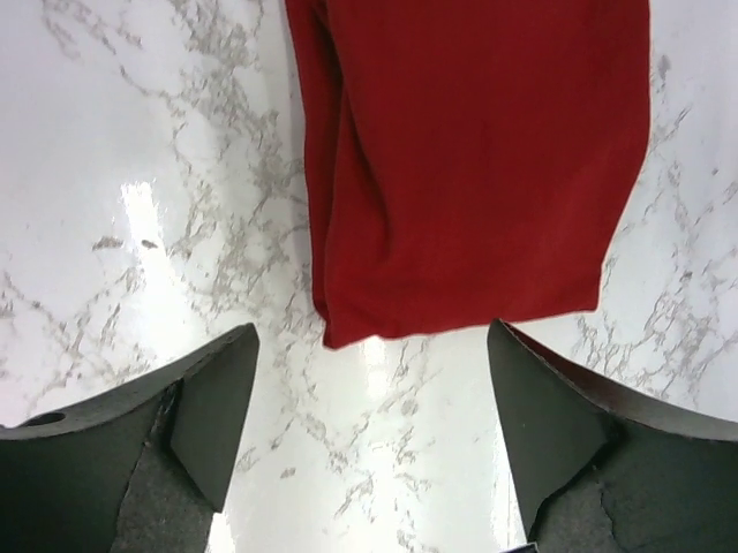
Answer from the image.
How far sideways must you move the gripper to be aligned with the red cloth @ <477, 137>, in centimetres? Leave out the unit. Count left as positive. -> -5.5
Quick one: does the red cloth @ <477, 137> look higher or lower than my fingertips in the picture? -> higher
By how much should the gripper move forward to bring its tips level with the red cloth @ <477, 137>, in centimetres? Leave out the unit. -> 12.6
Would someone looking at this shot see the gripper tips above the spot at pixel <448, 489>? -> yes
